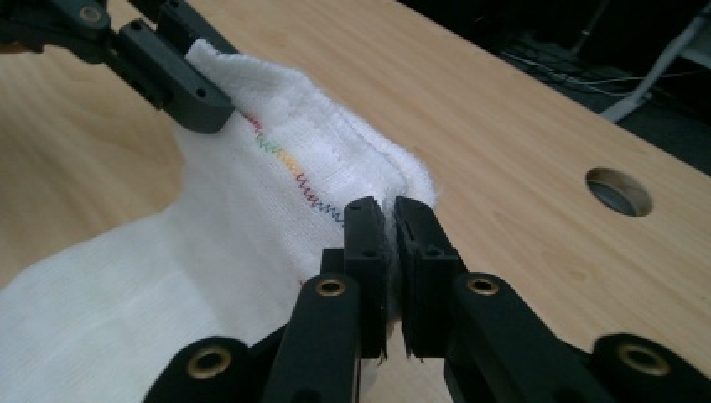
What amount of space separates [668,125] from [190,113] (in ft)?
6.677

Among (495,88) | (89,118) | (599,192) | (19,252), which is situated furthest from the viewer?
(495,88)

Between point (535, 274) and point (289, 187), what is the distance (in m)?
0.176

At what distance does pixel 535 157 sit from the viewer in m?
0.290

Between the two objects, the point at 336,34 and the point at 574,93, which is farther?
the point at 574,93

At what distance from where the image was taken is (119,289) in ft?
0.601

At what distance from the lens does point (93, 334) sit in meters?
0.168

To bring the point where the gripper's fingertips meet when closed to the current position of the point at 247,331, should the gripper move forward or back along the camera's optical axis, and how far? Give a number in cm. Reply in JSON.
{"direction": "forward", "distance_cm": 6.0}

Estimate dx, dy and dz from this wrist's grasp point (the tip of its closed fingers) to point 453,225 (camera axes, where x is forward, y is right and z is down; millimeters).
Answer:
(123, 55, 9)

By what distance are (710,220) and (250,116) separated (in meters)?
0.332

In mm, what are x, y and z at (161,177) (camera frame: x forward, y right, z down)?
(233, -124, -15)

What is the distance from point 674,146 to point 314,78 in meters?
1.750

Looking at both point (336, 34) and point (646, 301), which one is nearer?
point (646, 301)

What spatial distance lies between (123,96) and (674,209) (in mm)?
426

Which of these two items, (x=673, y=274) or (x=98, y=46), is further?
(x=673, y=274)

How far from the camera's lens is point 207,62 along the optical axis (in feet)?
0.389

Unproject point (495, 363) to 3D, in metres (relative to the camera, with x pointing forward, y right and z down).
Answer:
(0.053, 0.020, 0.024)

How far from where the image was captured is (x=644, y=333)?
0.664 ft

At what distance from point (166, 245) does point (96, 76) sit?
0.187 m

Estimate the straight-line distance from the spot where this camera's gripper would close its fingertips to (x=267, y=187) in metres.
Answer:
0.038

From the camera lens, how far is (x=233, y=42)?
347mm

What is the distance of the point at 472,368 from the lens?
68 millimetres

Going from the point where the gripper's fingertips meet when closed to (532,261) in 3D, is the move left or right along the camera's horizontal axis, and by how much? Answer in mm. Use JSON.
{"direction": "right", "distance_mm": 101}

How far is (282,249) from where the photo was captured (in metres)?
0.116

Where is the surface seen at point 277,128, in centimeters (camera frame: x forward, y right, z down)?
(11.7, -2.5, -2.3)

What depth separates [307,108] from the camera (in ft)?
0.394

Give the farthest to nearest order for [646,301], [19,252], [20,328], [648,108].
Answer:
[648,108] → [646,301] → [19,252] → [20,328]
